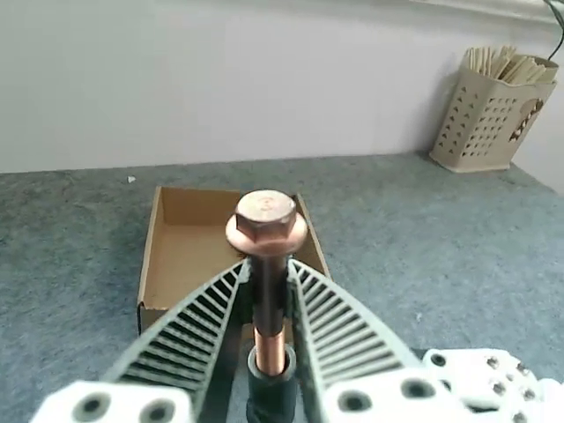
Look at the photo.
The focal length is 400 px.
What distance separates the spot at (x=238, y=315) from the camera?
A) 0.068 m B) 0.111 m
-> B
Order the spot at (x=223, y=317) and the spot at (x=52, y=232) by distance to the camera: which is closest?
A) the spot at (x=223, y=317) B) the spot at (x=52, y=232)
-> A
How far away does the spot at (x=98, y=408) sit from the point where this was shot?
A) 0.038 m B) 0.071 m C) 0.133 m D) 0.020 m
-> B
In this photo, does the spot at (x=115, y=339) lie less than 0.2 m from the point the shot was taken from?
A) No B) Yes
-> A
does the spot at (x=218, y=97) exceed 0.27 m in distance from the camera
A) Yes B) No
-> A
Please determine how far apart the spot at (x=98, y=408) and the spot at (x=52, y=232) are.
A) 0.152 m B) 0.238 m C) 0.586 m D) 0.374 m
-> D
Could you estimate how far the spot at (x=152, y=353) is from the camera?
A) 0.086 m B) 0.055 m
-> A
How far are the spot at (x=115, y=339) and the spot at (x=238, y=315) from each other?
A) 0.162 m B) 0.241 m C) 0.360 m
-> B
